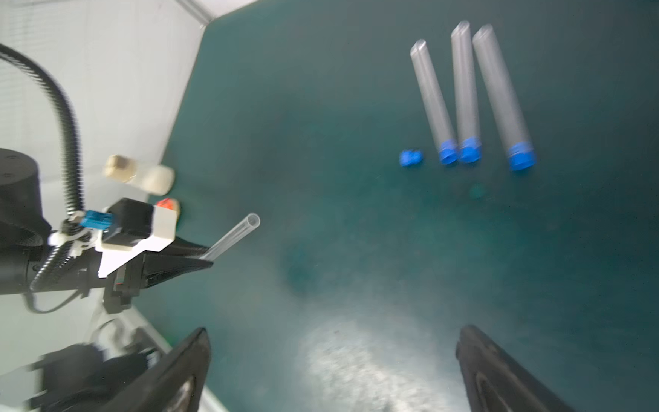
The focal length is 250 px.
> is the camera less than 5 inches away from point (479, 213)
no
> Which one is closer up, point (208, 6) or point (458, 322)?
point (458, 322)
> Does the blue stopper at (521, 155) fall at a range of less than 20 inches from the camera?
yes
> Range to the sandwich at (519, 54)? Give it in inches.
no sandwich in this image
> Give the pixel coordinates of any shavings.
not found
